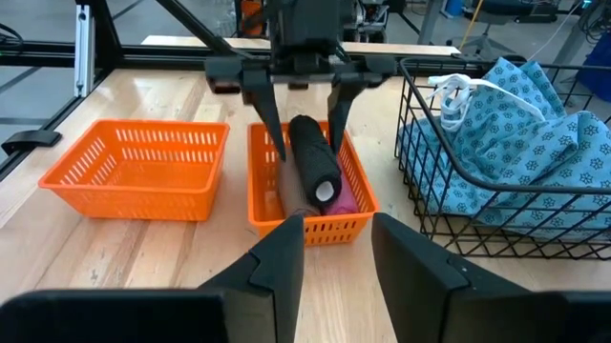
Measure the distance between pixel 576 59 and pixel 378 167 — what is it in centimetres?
326.5

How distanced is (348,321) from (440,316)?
211mm

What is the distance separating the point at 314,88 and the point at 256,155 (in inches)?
10.07

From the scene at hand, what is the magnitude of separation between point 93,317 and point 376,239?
0.079m

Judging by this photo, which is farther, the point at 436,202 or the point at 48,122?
the point at 48,122

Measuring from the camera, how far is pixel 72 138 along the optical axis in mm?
413

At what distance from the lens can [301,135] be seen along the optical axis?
31.6 centimetres

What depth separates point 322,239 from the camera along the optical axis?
0.959ft

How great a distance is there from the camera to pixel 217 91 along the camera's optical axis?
0.305 meters

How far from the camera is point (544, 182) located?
0.902 feet

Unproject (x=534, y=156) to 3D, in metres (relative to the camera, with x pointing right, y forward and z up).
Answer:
(0.206, 0.275, 0.015)

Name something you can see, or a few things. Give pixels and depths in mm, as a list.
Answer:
- blue pouch (516, 134): 321 mm

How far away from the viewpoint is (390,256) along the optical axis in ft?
0.280

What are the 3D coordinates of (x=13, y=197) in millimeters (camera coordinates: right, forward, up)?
(-318, 329, -26)

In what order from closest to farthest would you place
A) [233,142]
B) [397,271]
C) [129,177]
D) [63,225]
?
[397,271], [63,225], [129,177], [233,142]

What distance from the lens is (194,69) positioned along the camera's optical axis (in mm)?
593

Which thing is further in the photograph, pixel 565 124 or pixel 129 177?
pixel 129 177

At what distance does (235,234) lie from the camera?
30.9 cm
